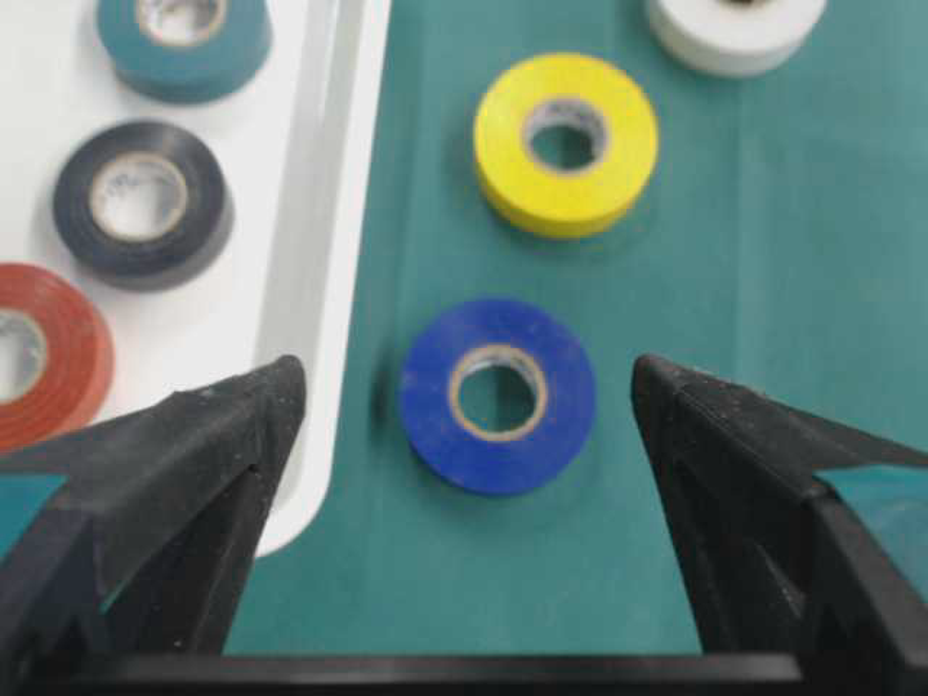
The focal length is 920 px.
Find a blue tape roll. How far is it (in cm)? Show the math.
Pixel: (485, 332)
Opposite edges: (400, 397), (593, 397)
Span in pixels = 593 - 400 = 193 px
Actual span: about 7.2 cm
Depth = focal length * actual span / span in pixels = 920 * 7.2 / 193 = 34.3 cm
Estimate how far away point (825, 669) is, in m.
0.088
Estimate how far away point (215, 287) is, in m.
0.371
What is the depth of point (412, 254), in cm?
37.9
